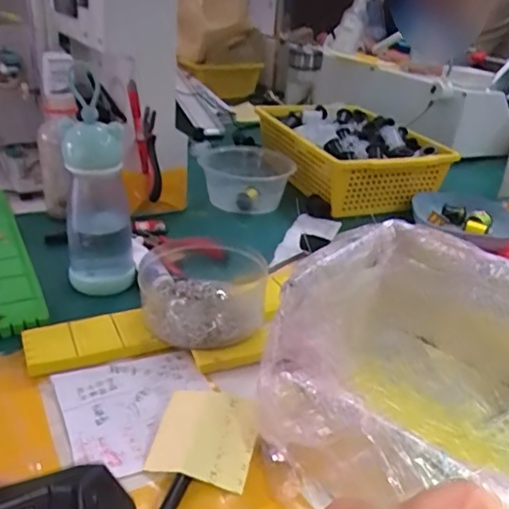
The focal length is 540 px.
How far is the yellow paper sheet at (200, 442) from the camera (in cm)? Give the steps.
Edge pixels: (158, 425), (253, 449)
Actual size ≈ 6.9 cm
Size in the image = √((253 − 158)² + (449 − 425)²) = 98 px
Depth = focal length × actual size ÷ size in the image = 540 × 6.9 ÷ 98 = 38.0 cm
